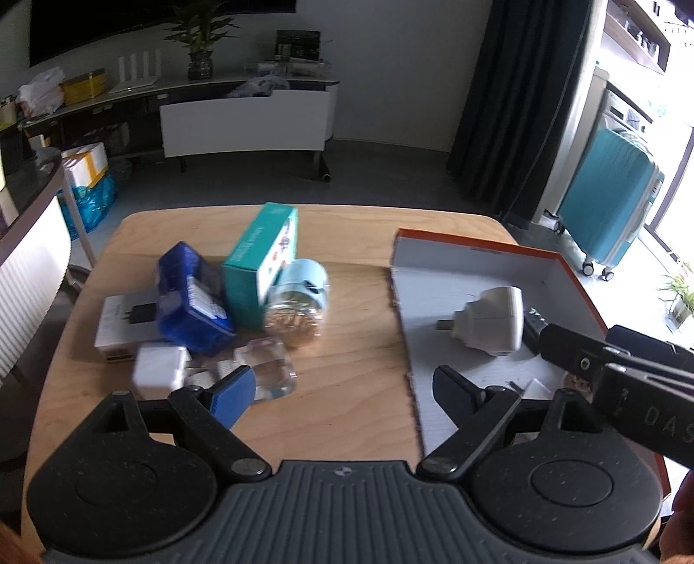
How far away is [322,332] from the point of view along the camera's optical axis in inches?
10.79

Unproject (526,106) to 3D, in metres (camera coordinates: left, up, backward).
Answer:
(-0.669, 0.702, -0.907)

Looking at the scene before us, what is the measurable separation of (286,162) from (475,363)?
1318 millimetres

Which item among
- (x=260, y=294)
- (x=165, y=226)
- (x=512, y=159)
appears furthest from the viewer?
(x=512, y=159)

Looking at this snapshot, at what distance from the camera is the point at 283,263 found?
11.06 inches

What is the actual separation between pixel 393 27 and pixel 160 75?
1.032 m

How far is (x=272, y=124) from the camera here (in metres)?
0.954

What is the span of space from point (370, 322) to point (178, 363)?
0.542ft

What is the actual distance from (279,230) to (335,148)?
1.411 metres

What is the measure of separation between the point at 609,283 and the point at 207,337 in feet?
5.160

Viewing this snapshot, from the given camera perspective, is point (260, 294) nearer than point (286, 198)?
Yes

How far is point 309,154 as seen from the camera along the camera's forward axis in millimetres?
1402

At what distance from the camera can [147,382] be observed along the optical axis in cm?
18.8

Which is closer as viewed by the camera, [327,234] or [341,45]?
[327,234]

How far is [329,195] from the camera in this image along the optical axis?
1.180 meters

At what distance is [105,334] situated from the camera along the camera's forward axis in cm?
20.7

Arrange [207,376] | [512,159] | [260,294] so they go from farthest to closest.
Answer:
[512,159], [260,294], [207,376]

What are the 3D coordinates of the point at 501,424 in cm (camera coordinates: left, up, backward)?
(-4.2, -3.4, -7.5)

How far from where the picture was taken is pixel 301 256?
0.340 meters

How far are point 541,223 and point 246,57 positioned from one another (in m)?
1.546

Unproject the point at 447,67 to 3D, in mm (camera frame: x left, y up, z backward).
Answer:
(-481, 1074, -1186)

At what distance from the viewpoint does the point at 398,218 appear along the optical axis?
421mm

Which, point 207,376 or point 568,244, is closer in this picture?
point 207,376
